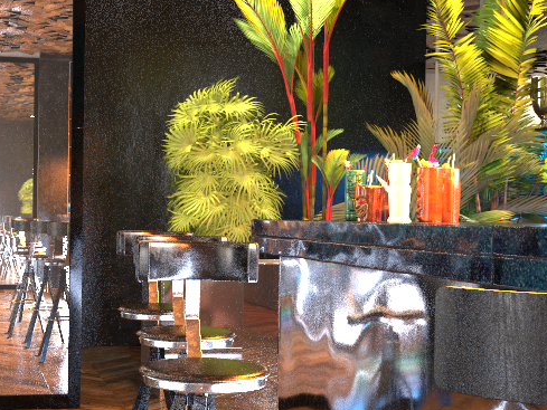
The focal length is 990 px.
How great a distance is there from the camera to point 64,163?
587cm

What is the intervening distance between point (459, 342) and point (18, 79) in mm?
5132

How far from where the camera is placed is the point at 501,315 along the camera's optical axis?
1.00 meters

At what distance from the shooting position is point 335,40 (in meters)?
9.33

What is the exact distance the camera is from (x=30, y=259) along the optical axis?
5.81 m

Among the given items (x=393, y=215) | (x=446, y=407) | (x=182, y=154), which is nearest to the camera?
(x=446, y=407)

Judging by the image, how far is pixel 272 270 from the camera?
6486 millimetres

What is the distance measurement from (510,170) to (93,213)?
360cm

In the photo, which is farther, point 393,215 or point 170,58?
point 170,58

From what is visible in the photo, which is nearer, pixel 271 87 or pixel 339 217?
pixel 339 217

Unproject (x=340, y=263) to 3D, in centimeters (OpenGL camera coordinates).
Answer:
(22, -19, -330)

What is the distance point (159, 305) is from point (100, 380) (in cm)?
313

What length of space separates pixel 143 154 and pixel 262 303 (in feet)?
9.11

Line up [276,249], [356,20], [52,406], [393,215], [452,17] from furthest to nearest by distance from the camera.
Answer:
[356,20] > [452,17] > [52,406] > [276,249] > [393,215]

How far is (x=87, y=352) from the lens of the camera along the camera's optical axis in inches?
325

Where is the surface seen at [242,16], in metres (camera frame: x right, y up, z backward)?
(-0.29, 1.71, -9.06)

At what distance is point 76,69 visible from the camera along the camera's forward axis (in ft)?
19.3

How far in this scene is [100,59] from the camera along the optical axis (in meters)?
8.67

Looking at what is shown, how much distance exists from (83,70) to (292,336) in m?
2.55

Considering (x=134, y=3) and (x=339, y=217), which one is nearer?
(x=339, y=217)

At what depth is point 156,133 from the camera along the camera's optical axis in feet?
28.9

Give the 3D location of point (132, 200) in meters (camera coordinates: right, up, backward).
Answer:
(-1.25, 0.04, -8.75)

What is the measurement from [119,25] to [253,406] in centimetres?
403
